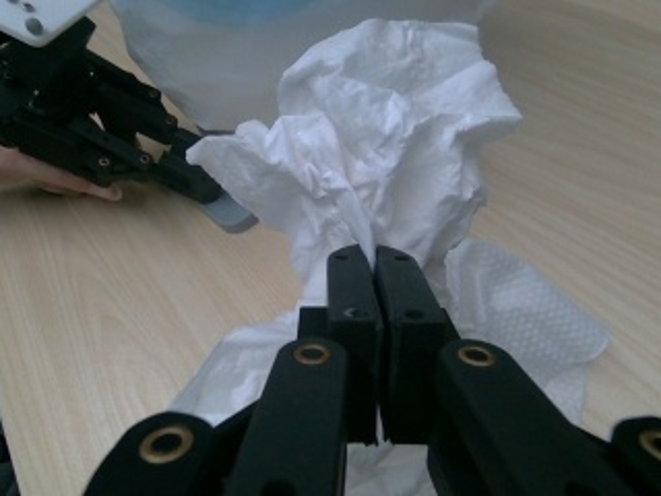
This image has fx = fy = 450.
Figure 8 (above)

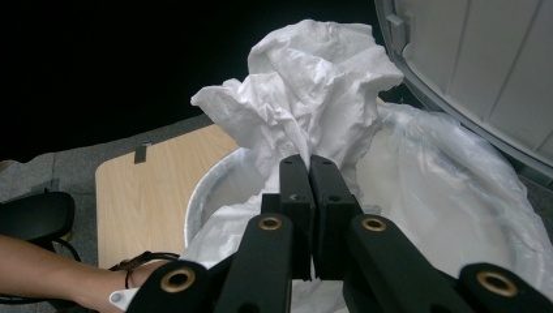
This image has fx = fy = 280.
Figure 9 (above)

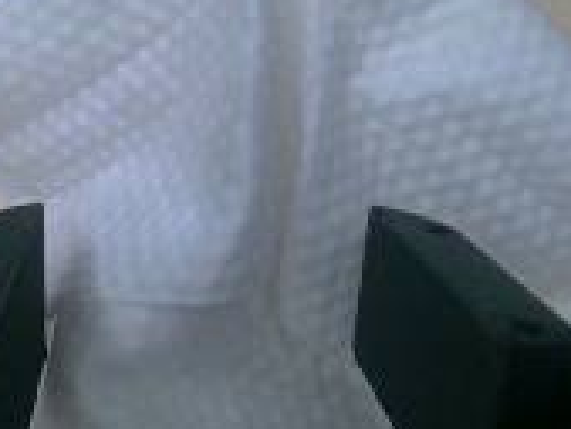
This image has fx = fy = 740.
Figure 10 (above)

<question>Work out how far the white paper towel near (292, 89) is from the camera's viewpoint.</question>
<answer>10.6cm</answer>
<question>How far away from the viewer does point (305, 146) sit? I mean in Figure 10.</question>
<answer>11.1cm</answer>
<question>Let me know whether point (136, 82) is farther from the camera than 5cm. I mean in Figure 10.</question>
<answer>yes</answer>
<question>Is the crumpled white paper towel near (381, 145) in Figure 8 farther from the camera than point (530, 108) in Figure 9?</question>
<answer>no</answer>
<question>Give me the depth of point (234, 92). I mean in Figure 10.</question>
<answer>10.4cm</answer>
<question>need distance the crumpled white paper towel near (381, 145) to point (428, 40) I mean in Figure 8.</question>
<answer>4.6cm</answer>
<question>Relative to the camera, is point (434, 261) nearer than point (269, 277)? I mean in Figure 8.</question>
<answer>yes</answer>
